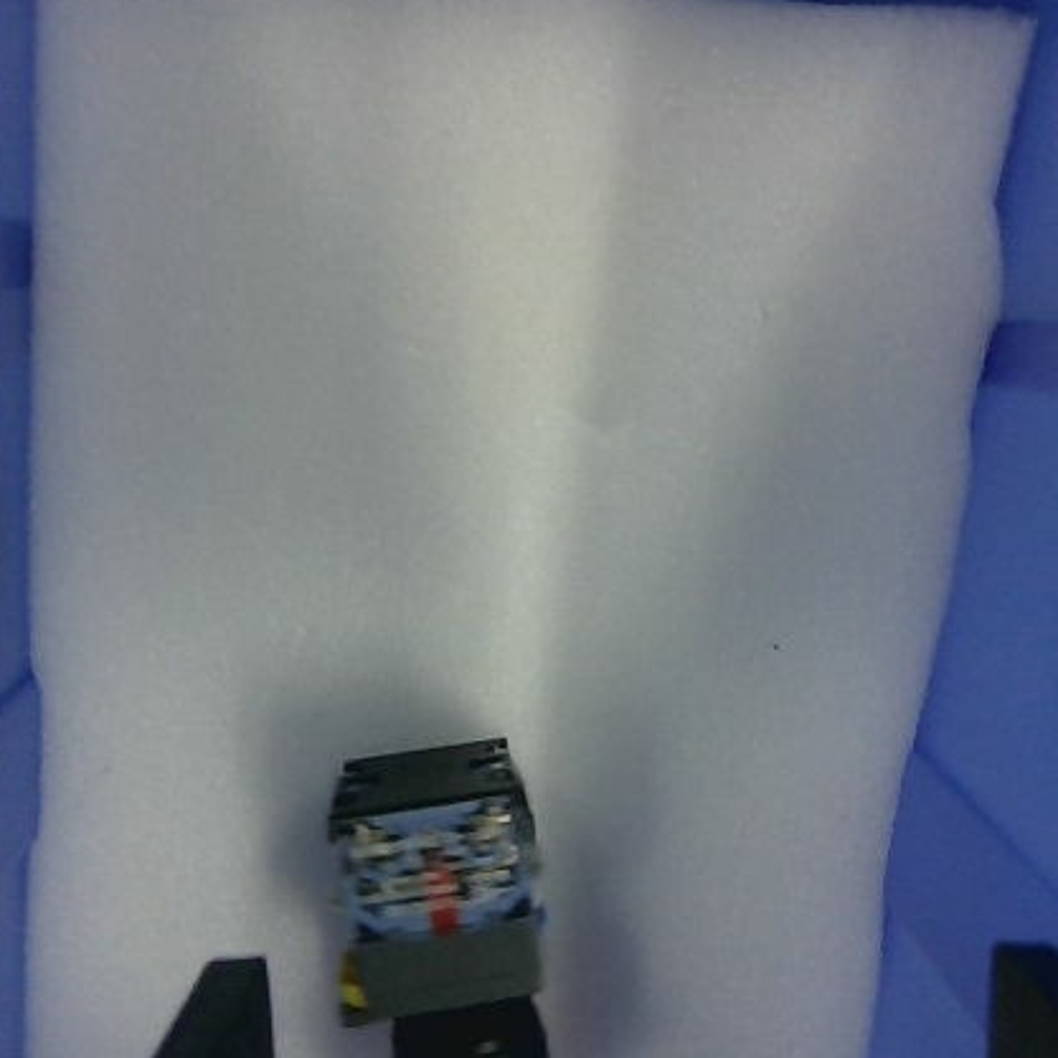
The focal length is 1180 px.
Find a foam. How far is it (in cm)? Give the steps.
Location: (516, 310)
Endpoints: (37, 543), (948, 573)
Span in pixels = sqrt((948 - 37)^2 + (573 - 543)^2) = 911 px
Physical span ≈ 18.7 cm
Distance = focal length * physical span / span in pixels = 1180 * 18.7 / 911 = 24.2 cm
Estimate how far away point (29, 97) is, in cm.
21.7
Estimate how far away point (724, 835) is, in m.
0.257
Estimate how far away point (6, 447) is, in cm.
22.2
